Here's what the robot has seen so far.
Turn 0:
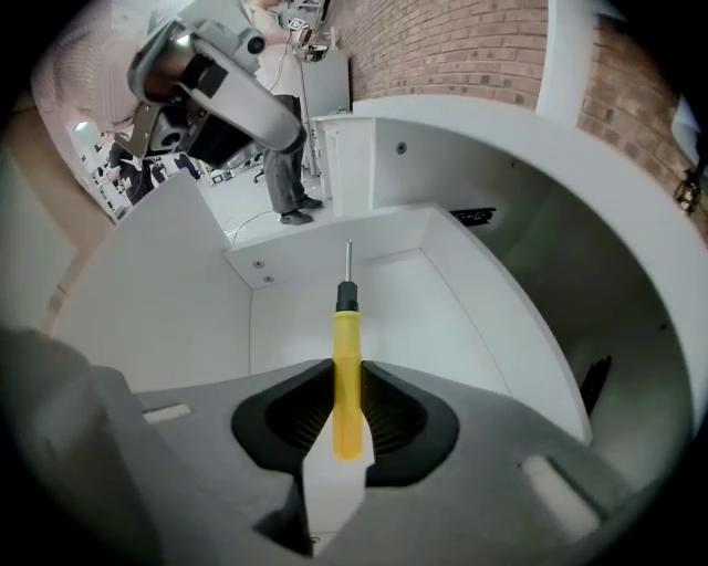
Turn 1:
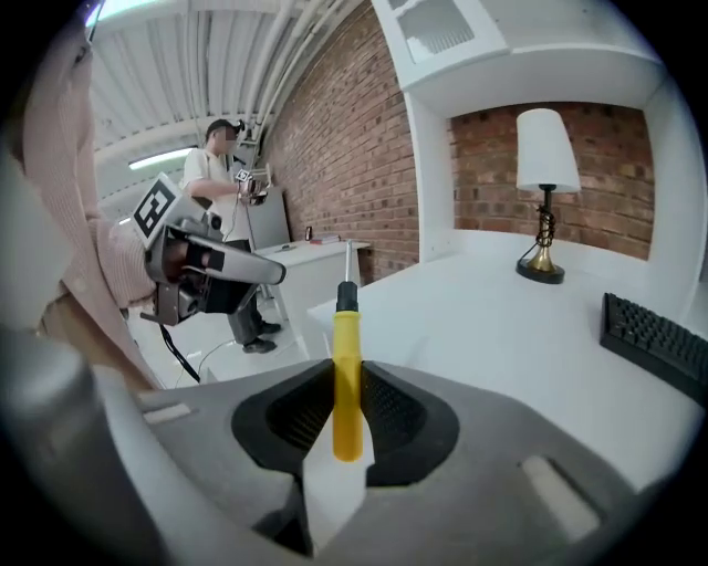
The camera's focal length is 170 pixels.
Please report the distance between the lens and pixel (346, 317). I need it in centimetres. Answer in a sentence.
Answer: Looking through the camera, pixel (346, 317) is about 11.3 centimeters away.
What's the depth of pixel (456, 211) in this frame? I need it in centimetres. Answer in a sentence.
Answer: The distance from the camera to pixel (456, 211) comes out to 59.4 centimeters.
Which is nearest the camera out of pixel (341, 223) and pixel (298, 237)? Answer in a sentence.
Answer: Looking at pixel (341, 223) and pixel (298, 237), what sits nearer the lens is pixel (341, 223).
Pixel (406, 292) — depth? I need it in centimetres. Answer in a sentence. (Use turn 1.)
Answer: The camera is separated from pixel (406, 292) by 31.4 centimeters.
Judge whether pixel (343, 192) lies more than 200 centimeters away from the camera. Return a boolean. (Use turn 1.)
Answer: false
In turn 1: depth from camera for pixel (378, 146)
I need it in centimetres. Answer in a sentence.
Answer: Seen from the camera, pixel (378, 146) lies at a depth of 76.2 centimeters.
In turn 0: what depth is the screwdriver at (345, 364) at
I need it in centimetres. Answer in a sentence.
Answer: From the look of it, the screwdriver at (345, 364) is 10.7 centimeters from the camera.
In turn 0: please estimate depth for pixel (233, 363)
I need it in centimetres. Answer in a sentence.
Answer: The estimated depth of pixel (233, 363) from the camera is 15.3 centimeters.
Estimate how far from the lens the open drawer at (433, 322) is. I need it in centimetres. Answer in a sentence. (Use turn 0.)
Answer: Seen from the camera, the open drawer at (433, 322) lies at a depth of 19.1 centimeters.
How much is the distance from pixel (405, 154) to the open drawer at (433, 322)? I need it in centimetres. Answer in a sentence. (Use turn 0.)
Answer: The direct distance between pixel (405, 154) and the open drawer at (433, 322) works out to 21.1 centimeters.
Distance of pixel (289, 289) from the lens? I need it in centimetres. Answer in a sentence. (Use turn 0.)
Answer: The range from the camera to pixel (289, 289) is 22.6 centimeters.
